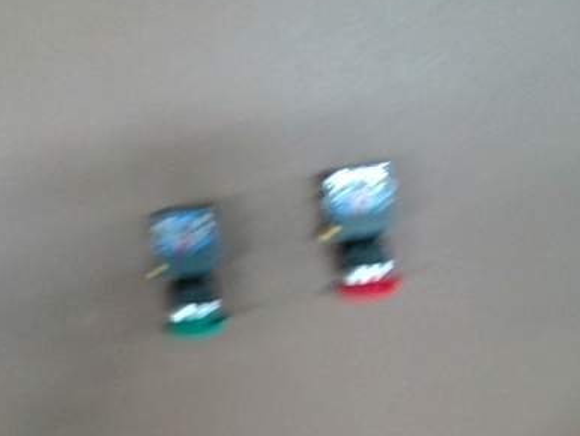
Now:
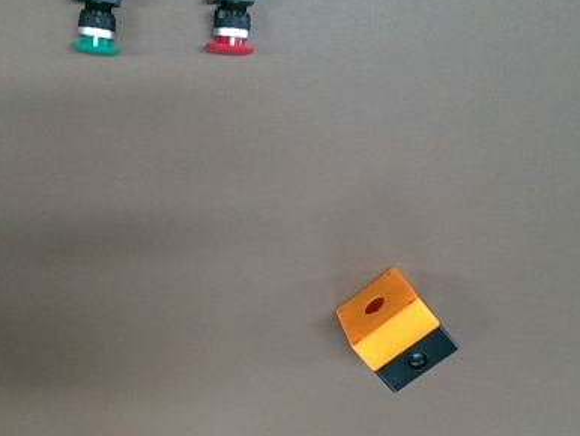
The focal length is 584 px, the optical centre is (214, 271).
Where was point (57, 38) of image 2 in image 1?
[147, 315]
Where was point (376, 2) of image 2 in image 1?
[545, 177]
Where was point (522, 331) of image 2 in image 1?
out of view
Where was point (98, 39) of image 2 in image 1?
[199, 316]
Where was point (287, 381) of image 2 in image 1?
out of view
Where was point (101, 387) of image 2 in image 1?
out of view
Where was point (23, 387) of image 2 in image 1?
out of view
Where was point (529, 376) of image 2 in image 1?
out of view
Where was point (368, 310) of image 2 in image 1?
out of view
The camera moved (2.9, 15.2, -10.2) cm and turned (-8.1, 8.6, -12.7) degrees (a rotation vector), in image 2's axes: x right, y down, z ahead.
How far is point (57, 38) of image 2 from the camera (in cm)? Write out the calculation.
Same point in image 1: (147, 315)
Lens distortion: small
Corrected for the turn = (147, 315) rotated by (8.1, -8.6, 12.7) degrees = (57, 207)
Parallax in y = 207 − 38 = 169 px
Pixels from centre = 207 − 271 = -64 px
Depth = (focal length × move down − pixels from centre × move ahead) ÷ parallax = (584 × 15.2 − (-64) × (-10.2)) ÷ 169 = (8876.8 − 652.8) ÷ 169 = 8224 ÷ 169 = 48.7 cm
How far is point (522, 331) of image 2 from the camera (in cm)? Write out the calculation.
Same point in image 1: out of view, so can't triangulate
Estimated depth ≈ 58.8 cm
